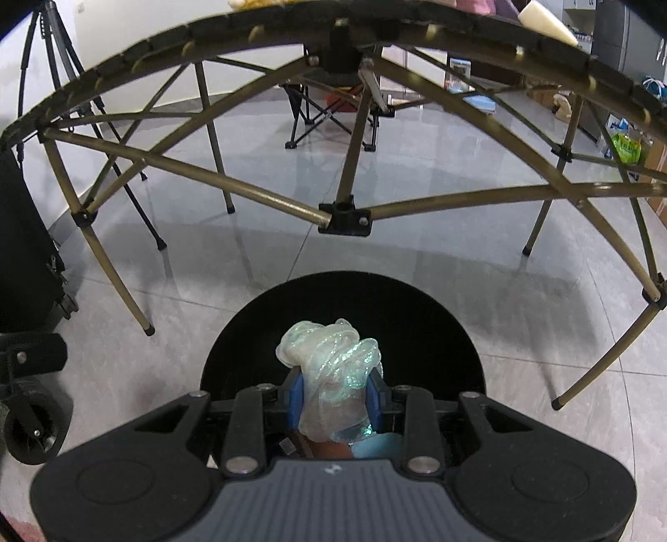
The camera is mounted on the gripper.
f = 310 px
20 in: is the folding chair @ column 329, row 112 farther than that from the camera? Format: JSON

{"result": true}

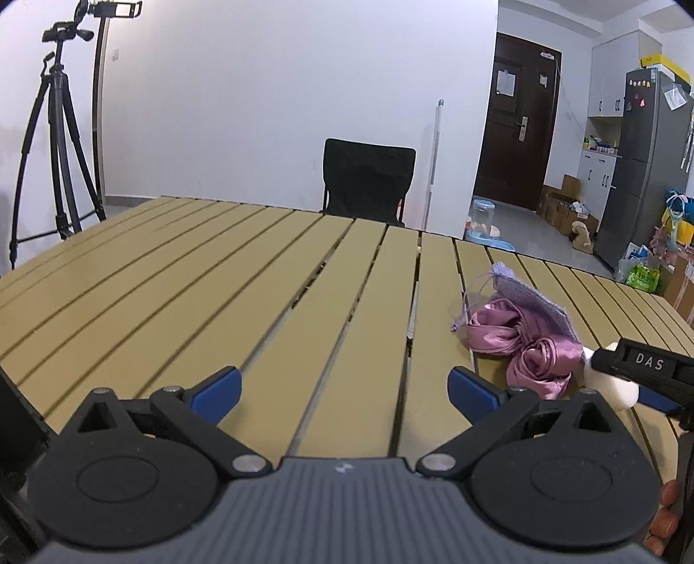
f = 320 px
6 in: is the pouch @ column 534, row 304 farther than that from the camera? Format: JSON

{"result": true}

